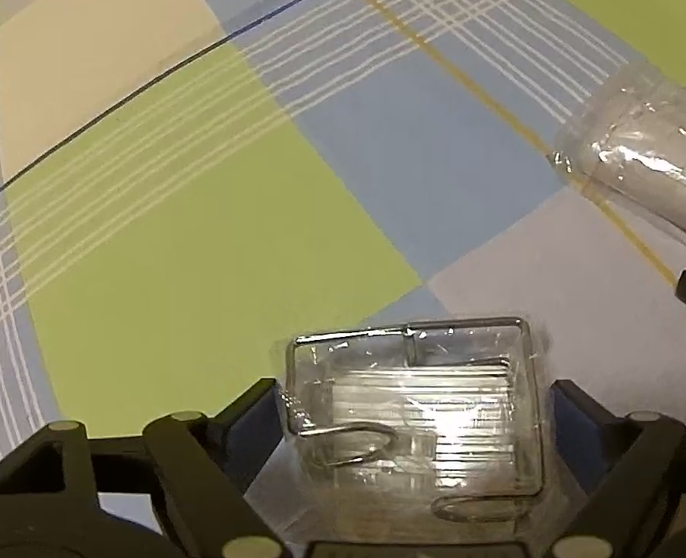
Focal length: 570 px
Judging from the image, how far is the spot at pixel [405, 114] from the spot at pixel [171, 55] (m)? Digits only. Answer: 0.135
Judging from the image, how far is the spot at pixel [417, 119] from the spot at pixel [351, 342] (m)? Digits only. Answer: 0.103
Judging from the image, how far is the spot at pixel [286, 187] from the spot at pixel [559, 201] (m)? Digits only. Answer: 0.105
How far off is the spot at pixel [559, 201] from whoever took this picture (m)? Digits only. Answer: 0.193
Need depth of the spot at pixel [286, 187] from the camera. Report lengths in m. Digits only. Answer: 0.221
Which of the spot at pixel [351, 342] and the spot at pixel [417, 119] is the camera farther from? Answer: spot at pixel [417, 119]
